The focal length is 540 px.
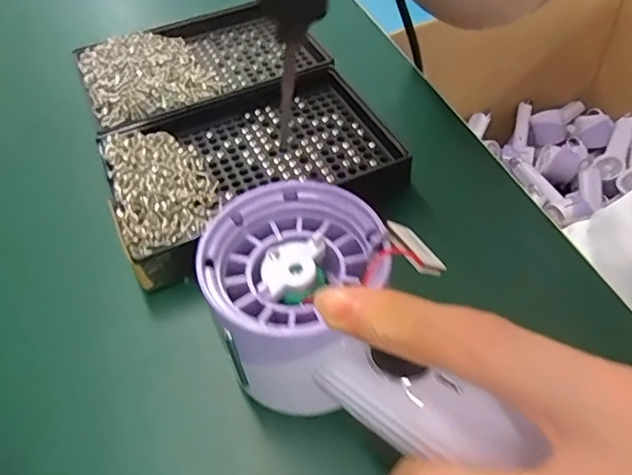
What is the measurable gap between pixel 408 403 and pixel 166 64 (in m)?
0.242

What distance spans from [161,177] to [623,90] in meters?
1.139

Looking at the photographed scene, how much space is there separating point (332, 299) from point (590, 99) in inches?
47.13

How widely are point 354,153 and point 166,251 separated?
104mm

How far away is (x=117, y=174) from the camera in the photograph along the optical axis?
248 millimetres

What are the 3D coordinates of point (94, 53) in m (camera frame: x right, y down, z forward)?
(-0.128, -0.106, 0.311)

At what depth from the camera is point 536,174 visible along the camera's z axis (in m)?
1.039

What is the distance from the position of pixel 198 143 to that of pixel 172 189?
43 millimetres

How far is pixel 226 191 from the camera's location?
0.255 metres

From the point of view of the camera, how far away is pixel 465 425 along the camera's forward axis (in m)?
0.152

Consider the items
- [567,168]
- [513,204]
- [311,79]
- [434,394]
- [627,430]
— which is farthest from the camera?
[567,168]

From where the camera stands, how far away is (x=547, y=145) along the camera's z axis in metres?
1.129

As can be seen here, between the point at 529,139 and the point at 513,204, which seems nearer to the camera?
the point at 513,204

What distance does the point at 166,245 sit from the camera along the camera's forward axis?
8.88 inches

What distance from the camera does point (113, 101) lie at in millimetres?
282

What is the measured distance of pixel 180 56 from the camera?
1.073 ft

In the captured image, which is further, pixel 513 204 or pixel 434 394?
pixel 513 204

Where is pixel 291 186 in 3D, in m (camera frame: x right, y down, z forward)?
(-0.009, -0.018, 0.194)

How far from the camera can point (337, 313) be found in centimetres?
15.2

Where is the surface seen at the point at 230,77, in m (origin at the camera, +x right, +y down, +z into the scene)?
(-0.051, -0.094, 0.318)

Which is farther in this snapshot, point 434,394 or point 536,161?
point 536,161

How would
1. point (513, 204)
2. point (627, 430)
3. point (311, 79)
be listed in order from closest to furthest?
point (627, 430), point (513, 204), point (311, 79)

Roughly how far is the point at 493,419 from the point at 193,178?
0.557 ft
